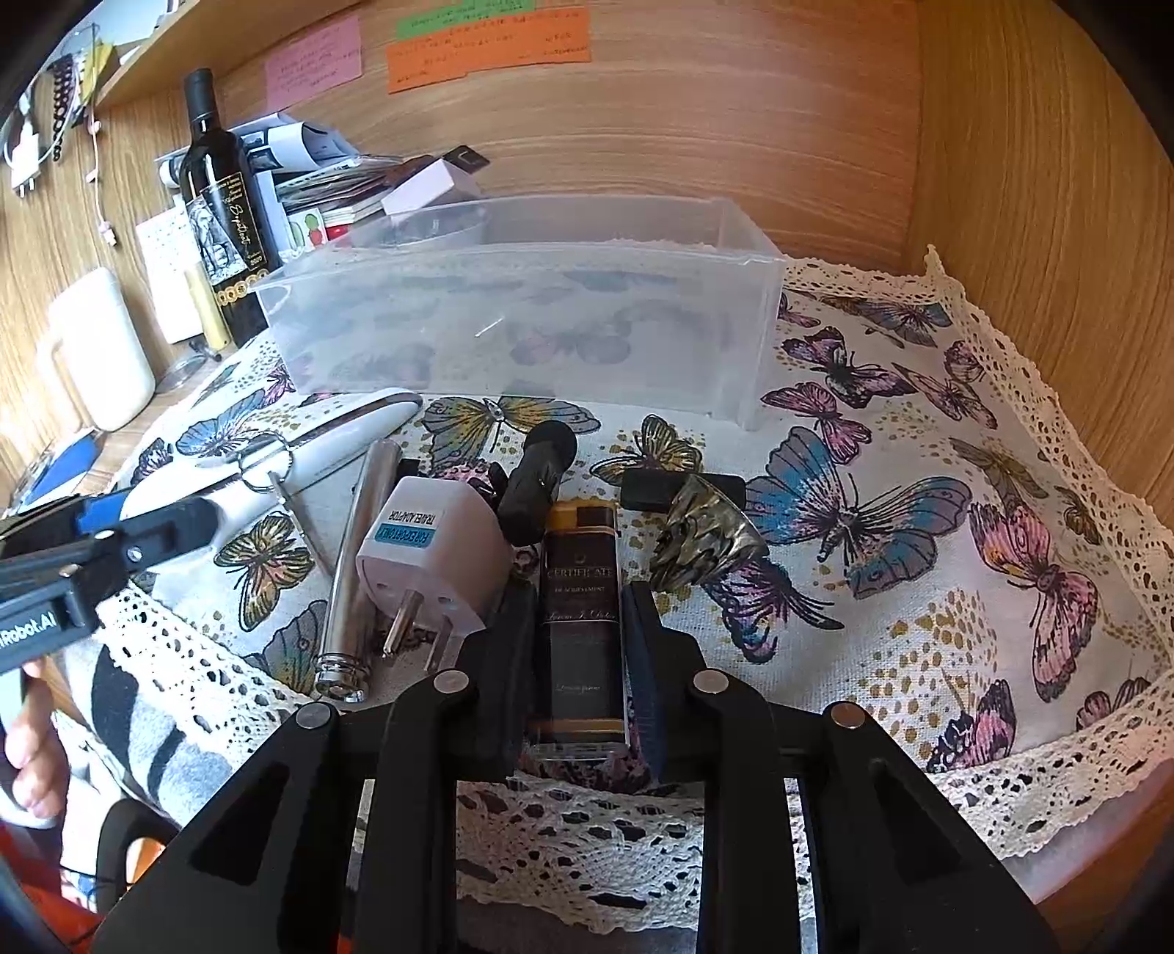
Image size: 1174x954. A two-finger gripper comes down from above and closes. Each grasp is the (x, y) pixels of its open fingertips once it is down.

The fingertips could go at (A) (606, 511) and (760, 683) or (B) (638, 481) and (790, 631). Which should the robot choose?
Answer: B

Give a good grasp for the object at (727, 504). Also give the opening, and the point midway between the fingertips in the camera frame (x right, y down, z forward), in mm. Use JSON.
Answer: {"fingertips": [[668, 500], [730, 606]], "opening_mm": 43, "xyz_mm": [36, 18, 130]}

